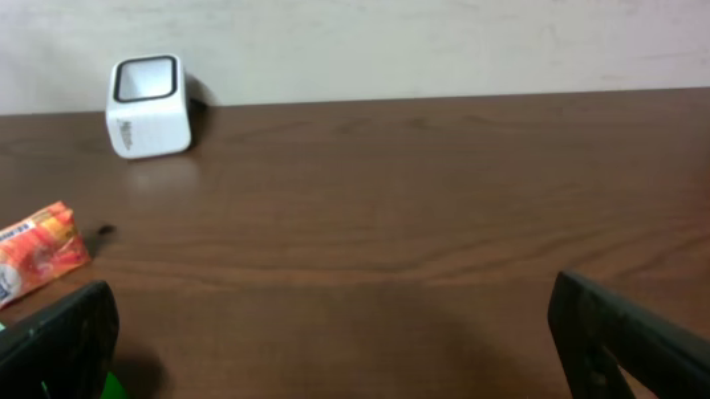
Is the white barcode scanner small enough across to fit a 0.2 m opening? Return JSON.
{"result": true}
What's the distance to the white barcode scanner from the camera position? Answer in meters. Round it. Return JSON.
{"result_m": 0.47}
